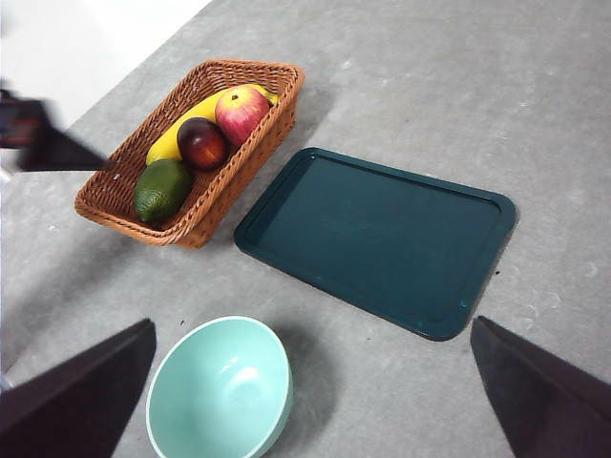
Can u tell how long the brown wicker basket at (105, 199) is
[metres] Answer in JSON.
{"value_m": 0.291}
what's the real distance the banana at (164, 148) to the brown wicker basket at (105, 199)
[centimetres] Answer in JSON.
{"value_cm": 9.7}
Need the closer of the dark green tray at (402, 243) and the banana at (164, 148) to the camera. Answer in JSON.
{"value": "dark green tray"}
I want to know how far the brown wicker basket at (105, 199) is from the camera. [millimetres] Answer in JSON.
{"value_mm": 542}
